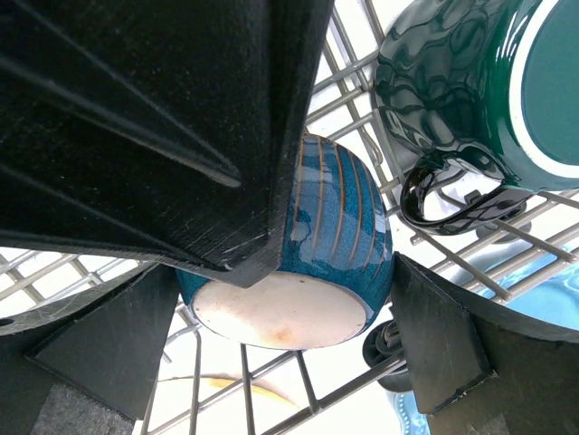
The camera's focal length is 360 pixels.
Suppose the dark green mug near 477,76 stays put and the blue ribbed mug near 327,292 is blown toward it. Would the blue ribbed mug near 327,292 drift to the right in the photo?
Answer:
Yes.
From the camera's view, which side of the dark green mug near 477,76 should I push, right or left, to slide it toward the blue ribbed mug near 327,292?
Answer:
Right.
